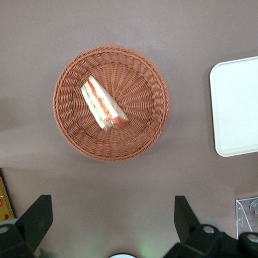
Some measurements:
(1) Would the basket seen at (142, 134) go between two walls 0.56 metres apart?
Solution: yes
